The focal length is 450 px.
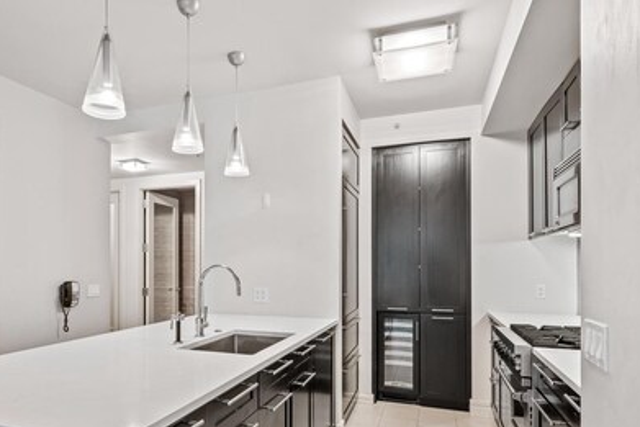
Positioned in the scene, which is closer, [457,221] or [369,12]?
[369,12]

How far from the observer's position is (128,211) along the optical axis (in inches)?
242

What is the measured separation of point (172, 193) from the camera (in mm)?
7058

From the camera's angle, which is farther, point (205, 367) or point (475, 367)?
point (475, 367)

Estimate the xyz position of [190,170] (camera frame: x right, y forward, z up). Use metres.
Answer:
(-1.82, 6.20, 0.58)

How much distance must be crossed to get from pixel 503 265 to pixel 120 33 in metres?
3.58

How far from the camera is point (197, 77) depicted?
3.45m

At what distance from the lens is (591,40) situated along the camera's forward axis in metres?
1.40

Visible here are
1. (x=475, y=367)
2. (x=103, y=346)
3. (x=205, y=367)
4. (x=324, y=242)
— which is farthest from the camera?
(x=475, y=367)

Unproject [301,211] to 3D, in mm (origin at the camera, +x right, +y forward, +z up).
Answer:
(-163, 3556, 1)

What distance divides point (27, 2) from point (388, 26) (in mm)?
2063

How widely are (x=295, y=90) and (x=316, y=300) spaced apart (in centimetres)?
164

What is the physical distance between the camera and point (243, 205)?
369 cm

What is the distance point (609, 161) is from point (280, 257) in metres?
2.58

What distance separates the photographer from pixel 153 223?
626 centimetres

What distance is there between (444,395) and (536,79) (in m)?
2.70

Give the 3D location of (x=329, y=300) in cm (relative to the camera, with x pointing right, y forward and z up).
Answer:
(5, 341, -66)

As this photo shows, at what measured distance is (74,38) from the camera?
2770mm

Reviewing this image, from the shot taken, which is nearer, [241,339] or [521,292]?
[241,339]

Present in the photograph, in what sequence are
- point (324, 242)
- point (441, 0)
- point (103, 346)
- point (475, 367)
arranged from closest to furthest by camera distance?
point (103, 346)
point (441, 0)
point (324, 242)
point (475, 367)

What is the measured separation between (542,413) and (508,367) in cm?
84

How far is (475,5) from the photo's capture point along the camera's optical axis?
2791 millimetres

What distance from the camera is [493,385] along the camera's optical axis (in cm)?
374
